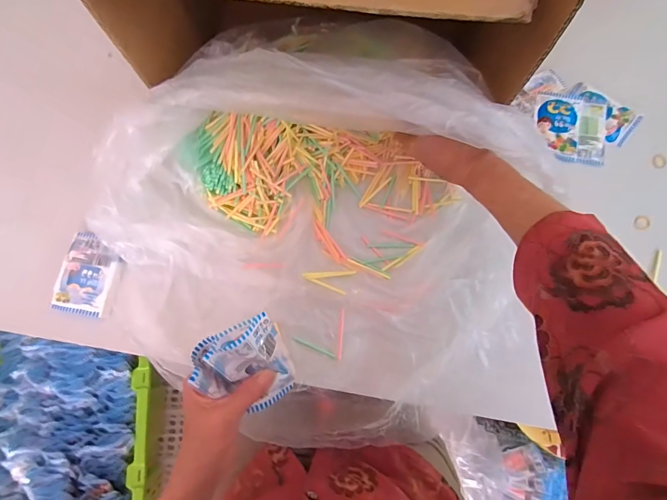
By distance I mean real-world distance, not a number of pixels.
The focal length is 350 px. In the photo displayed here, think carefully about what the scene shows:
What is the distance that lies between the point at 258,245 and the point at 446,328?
266mm

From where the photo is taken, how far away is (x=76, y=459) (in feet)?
1.885

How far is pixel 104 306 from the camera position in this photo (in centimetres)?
44.4

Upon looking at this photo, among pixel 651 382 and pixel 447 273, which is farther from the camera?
pixel 447 273

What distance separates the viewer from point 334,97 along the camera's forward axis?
0.361 metres

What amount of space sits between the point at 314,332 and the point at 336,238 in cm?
12.8

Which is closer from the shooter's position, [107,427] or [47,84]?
[107,427]

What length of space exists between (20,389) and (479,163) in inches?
32.97

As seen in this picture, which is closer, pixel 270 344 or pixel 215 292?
pixel 270 344

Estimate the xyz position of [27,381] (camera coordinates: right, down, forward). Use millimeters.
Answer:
(-541, 233, 612)

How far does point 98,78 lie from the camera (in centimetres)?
137.7

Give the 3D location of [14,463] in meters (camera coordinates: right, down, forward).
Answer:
(-0.534, 0.357, 0.580)

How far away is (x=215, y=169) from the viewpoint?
456mm

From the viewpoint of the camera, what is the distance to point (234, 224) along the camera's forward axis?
1.559ft

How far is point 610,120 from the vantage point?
0.532m

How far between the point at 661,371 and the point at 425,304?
0.255 metres

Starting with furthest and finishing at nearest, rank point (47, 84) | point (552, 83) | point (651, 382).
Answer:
1. point (47, 84)
2. point (552, 83)
3. point (651, 382)

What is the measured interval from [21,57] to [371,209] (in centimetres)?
138.1

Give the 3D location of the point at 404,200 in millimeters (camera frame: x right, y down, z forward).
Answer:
(100, -69, 492)

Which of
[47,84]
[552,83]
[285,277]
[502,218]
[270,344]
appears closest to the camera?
[270,344]

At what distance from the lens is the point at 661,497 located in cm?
17.5

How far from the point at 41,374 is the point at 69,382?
0.182ft

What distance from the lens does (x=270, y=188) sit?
1.516ft
